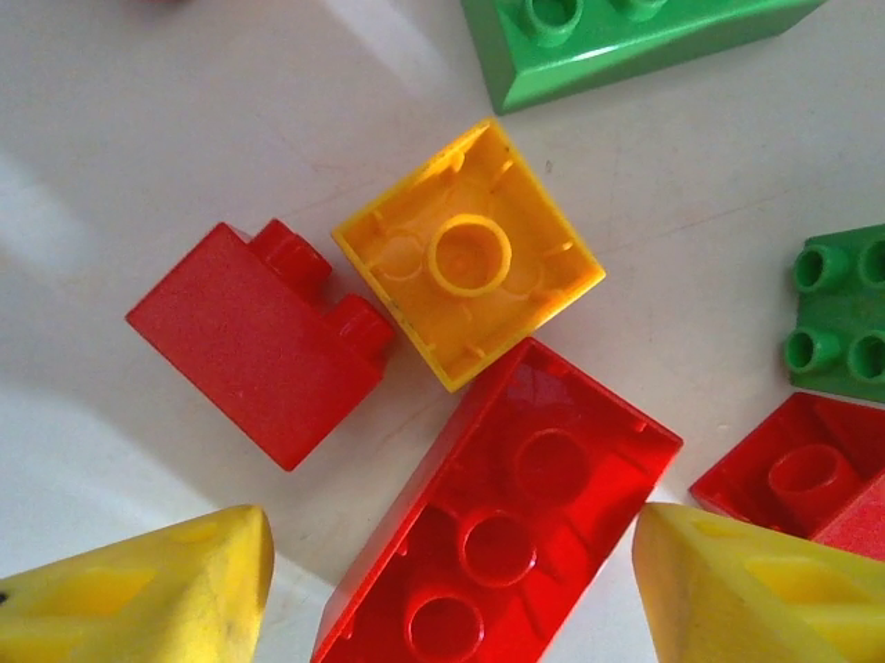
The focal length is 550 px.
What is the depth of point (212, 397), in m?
0.07
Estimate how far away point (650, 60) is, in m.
0.10
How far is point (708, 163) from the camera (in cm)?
11.0
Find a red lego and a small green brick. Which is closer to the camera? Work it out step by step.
Red lego: pixel (235, 316), depth ~ 7.5 cm
Small green brick: pixel (834, 351), depth ~ 10.0 cm
Comparison: 7.5 < 10.0
Closer to the camera: red lego
